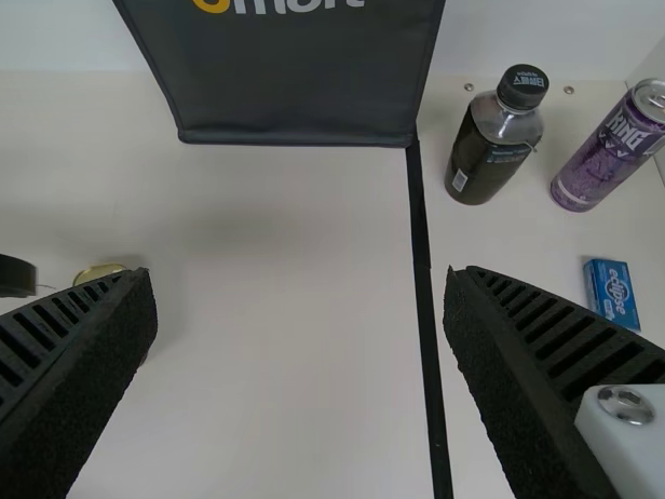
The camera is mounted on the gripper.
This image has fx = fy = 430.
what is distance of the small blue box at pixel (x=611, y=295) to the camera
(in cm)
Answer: It's roughly 44.3cm from the lens.
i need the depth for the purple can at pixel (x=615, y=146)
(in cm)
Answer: About 41.1cm from the camera.
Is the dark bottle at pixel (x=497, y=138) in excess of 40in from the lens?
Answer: no
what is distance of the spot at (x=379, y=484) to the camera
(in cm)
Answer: That's 38.1cm.
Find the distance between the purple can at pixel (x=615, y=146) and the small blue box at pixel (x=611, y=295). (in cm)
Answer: About 15.3cm.
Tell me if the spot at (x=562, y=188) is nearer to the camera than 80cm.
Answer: yes
